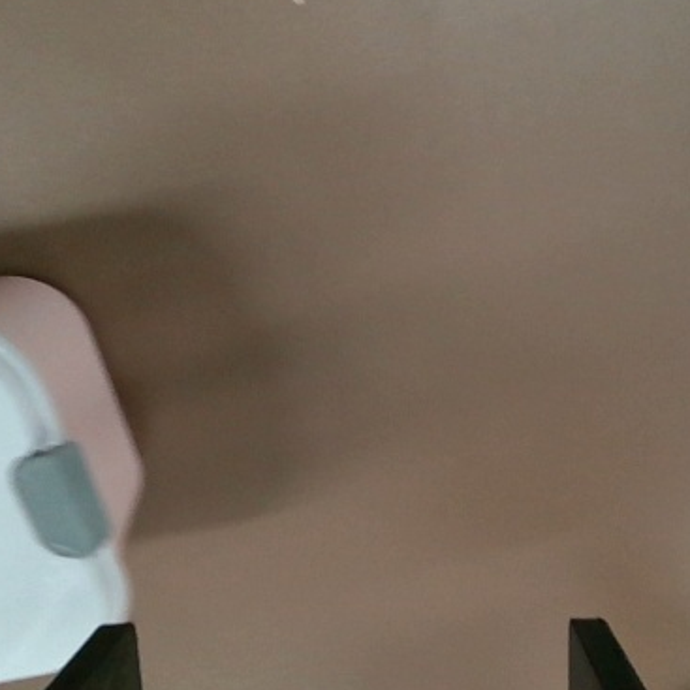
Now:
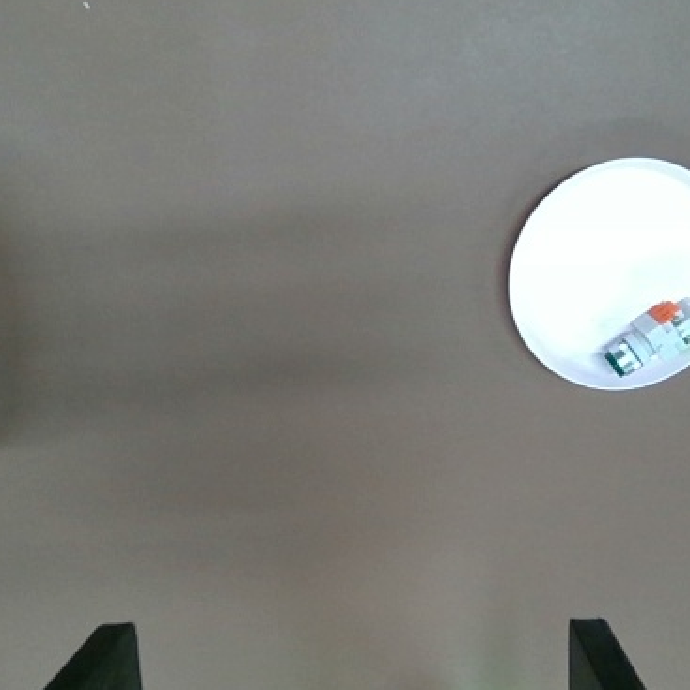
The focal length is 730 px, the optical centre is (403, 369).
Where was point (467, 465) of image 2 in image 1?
out of view
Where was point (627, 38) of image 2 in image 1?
out of view
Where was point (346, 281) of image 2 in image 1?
[634, 251]
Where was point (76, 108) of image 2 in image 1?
[303, 126]
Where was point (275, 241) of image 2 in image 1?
[548, 225]
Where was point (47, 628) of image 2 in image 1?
[349, 673]
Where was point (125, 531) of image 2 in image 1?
[417, 564]
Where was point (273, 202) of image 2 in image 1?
[542, 180]
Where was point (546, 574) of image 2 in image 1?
out of view
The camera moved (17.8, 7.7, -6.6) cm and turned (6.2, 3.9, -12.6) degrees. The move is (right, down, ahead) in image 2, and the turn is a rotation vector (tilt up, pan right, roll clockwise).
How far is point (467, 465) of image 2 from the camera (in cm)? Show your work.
Match in image 1: out of view, so can't triangulate
Depth ≈ 63.8 cm
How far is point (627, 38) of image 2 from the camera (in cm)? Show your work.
Match in image 1: out of view, so can't triangulate
Depth ≈ 53.0 cm
